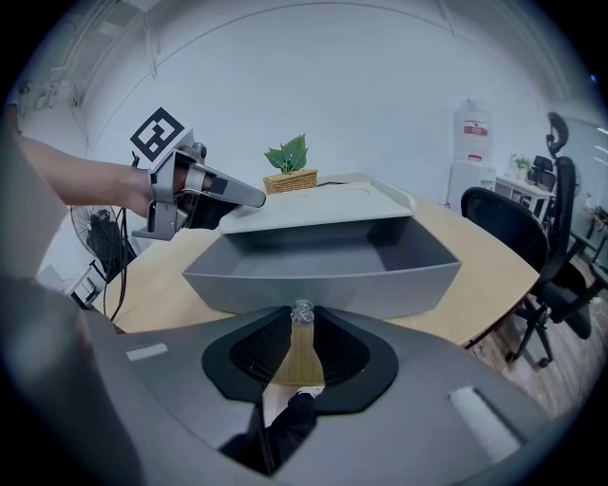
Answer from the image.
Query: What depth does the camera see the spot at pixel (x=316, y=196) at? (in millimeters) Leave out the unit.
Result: 221
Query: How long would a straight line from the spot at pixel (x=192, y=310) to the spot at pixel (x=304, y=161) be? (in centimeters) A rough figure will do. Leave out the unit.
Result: 53
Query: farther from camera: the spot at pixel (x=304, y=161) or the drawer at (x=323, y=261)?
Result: spot at pixel (x=304, y=161)
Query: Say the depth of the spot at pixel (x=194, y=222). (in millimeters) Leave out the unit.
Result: 188
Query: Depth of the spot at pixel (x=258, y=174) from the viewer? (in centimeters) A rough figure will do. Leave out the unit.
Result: 92
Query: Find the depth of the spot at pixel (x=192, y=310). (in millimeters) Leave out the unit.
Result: 151
